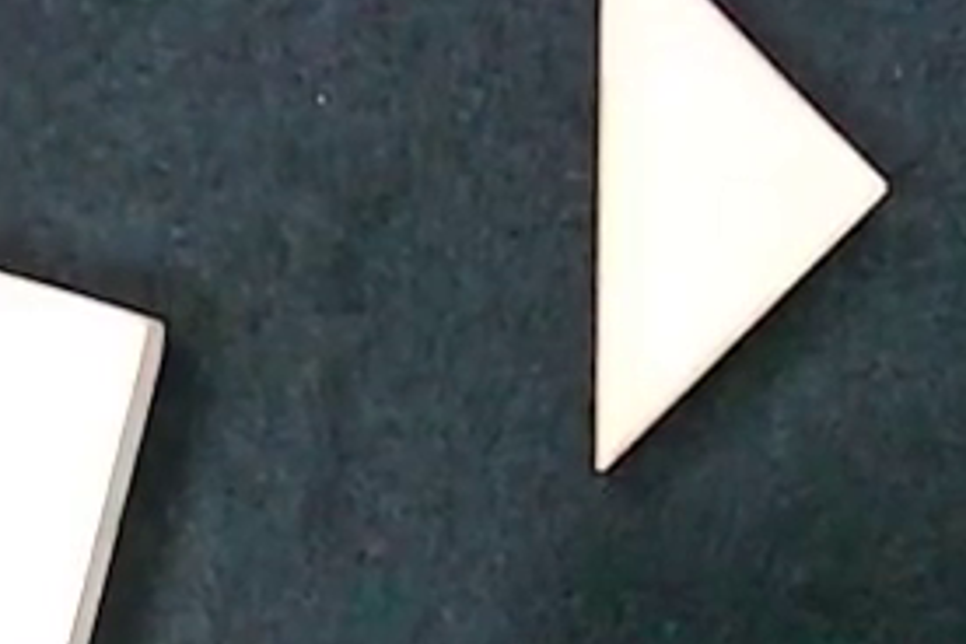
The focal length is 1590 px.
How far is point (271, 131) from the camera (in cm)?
14.4
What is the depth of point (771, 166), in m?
0.14
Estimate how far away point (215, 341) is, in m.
0.15
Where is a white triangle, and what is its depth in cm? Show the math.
Position in the image: (712, 180)
Edges: (597, 185), (888, 188)
Apparent size = √((888 - 597)² + (188 - 185)²) = 291 px
Physical size ≈ 2.5 cm
Distance from the camera = focal length · physical size / apparent size = 1590 · 2.5 / 291 = 13.7 cm
